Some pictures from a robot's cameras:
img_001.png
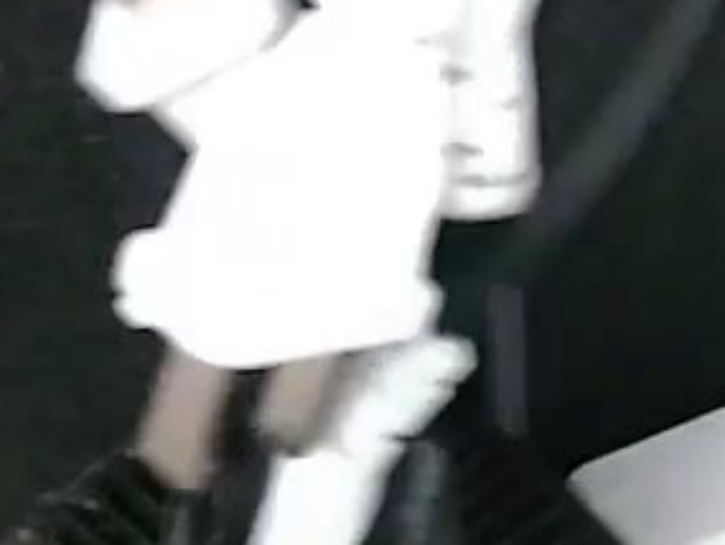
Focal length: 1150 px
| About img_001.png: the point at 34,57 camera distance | 10 centimeters |
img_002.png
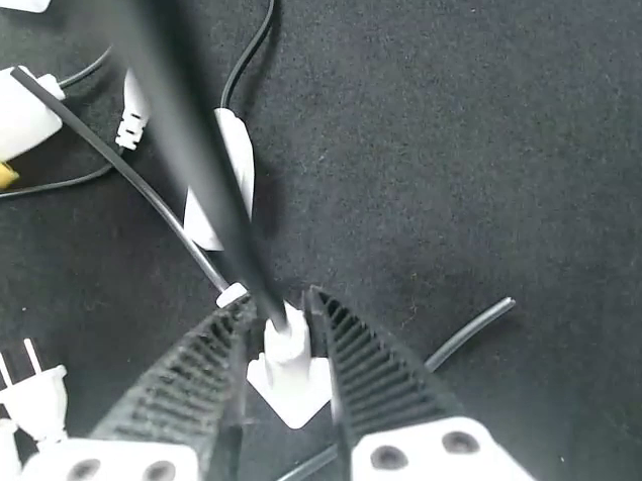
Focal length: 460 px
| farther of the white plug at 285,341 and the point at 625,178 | the point at 625,178 |
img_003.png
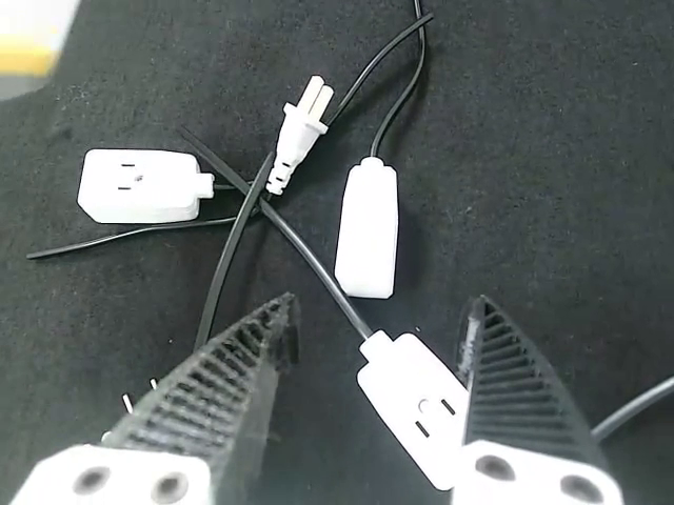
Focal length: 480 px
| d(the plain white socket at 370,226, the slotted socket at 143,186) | 10 centimeters |
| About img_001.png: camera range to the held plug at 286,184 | 9 centimeters |
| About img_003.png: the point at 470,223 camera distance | 20 centimeters |
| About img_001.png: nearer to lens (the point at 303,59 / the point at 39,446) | the point at 303,59 |
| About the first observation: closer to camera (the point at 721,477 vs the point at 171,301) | the point at 171,301 |
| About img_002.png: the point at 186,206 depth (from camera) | 20 centimeters |
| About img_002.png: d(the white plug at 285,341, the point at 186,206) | 10 centimeters |
